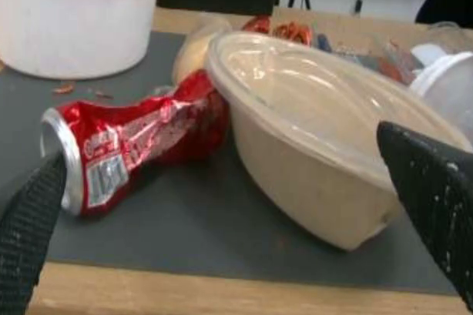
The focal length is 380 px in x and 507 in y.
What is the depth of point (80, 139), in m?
0.231
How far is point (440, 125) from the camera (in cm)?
25.4
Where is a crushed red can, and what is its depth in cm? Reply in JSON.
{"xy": [107, 144], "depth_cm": 24.5}
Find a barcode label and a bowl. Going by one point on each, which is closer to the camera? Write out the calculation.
Barcode label: pixel (107, 175), depth ≈ 24.2 cm
Bowl: pixel (68, 1), depth ≈ 36.9 cm
Compare the depths: 24.2 < 36.9
Closer to the camera: barcode label
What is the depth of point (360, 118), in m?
0.286
